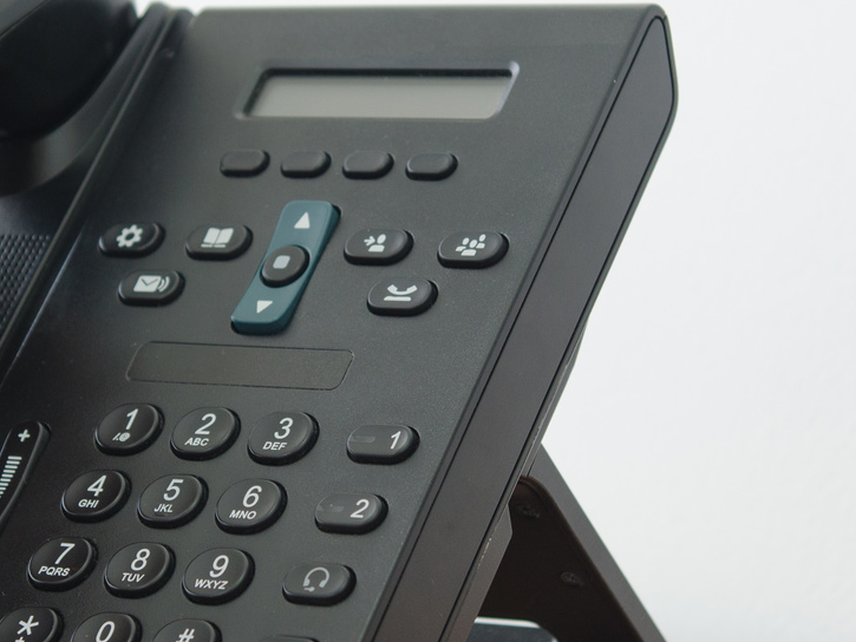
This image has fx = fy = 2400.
Comparing how far the lcd display screen @ (x=380, y=93) and the spot at pixel (x=402, y=395) are from the camera, the farther is the lcd display screen @ (x=380, y=93).
The camera depth at the black desk telephone @ (x=162, y=381) is 514 mm.
The image puts the spot at pixel (x=28, y=307) at a depth of 546 mm.
The camera is separated from the spot at pixel (x=756, y=207) by 724 mm.
Seen from the camera, the spot at pixel (x=470, y=30) lies at a depth of 552 mm.
